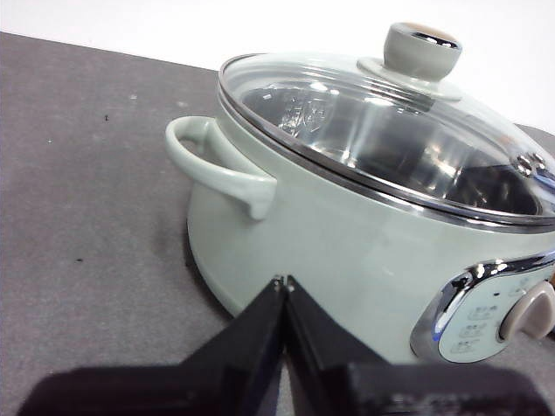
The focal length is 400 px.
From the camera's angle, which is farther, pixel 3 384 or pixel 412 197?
pixel 3 384

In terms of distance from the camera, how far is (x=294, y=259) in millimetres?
204

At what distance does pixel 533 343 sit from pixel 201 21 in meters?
0.66

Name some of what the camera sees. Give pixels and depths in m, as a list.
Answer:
- steamer [364, 235]: 0.185 m

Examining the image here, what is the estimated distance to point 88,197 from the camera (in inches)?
13.27

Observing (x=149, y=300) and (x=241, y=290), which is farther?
(x=149, y=300)

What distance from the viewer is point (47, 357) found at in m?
0.22

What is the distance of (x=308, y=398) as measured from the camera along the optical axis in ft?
0.28

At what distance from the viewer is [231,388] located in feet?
0.20

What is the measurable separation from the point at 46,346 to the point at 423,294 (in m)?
0.20

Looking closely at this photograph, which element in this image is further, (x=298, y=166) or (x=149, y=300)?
(x=149, y=300)

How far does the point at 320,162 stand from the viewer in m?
0.18

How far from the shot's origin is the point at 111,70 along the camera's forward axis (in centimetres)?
59.5

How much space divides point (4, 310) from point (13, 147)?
0.651 feet

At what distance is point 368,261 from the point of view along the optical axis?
0.19 meters

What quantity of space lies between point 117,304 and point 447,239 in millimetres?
200

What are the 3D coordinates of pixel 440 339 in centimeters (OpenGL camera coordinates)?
(8.5, -6.8, -20.6)

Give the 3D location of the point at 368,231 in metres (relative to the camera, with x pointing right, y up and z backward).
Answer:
(0.042, -0.011, -0.183)
